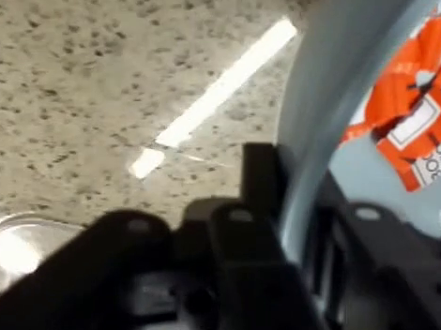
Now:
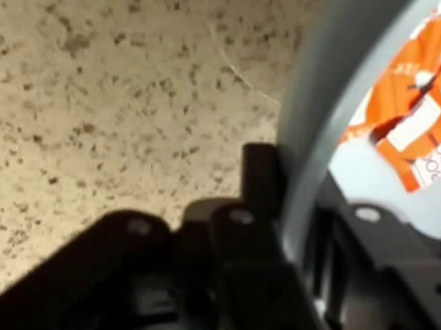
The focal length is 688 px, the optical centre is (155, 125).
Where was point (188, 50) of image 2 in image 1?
out of view
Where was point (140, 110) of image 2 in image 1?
out of view
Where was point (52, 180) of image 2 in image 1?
out of view
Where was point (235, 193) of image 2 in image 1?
on the gripper
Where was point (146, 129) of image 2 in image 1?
out of view
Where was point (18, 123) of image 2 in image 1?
out of view
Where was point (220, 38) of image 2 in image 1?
out of view
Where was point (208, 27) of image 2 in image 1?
out of view
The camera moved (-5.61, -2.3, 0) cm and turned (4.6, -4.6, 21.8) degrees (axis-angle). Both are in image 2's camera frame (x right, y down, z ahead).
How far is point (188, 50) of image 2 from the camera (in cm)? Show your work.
In image 1: out of view, so can't triangulate
Estimated depth ≈ 23.2 cm
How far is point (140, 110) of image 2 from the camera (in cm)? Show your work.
In image 1: out of view, so can't triangulate
Estimated depth ≈ 24.2 cm
